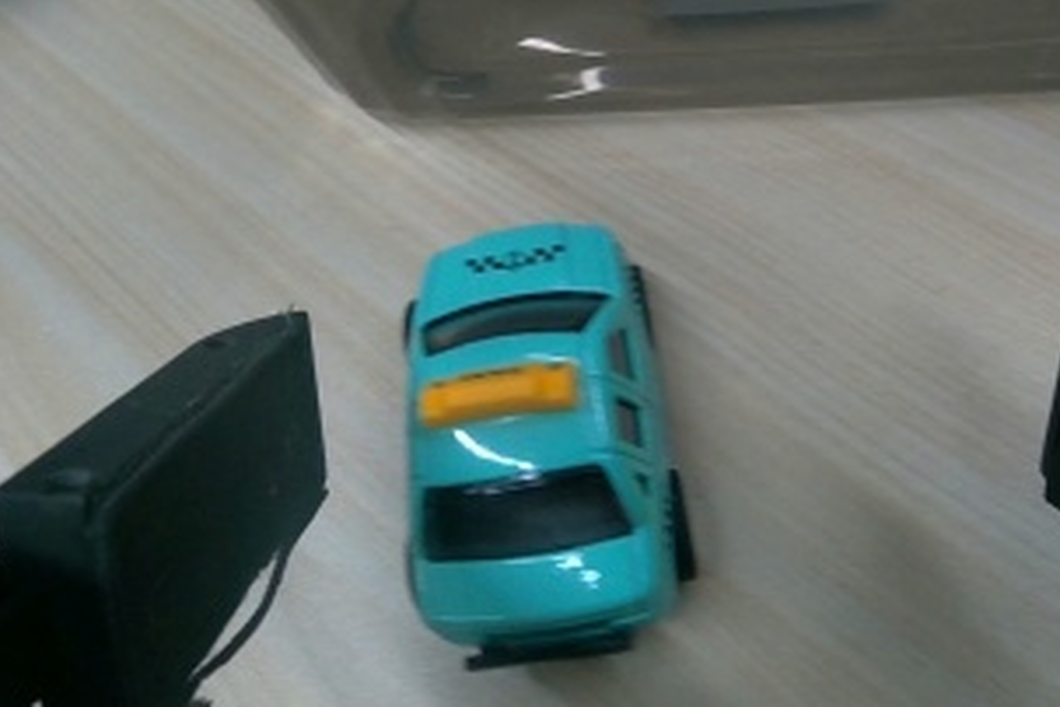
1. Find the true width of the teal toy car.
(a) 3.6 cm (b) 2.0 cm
(a)
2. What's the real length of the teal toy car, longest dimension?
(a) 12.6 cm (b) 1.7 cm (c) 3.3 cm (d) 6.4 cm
(d)
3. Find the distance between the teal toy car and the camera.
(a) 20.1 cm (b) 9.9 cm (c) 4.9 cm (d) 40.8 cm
(b)
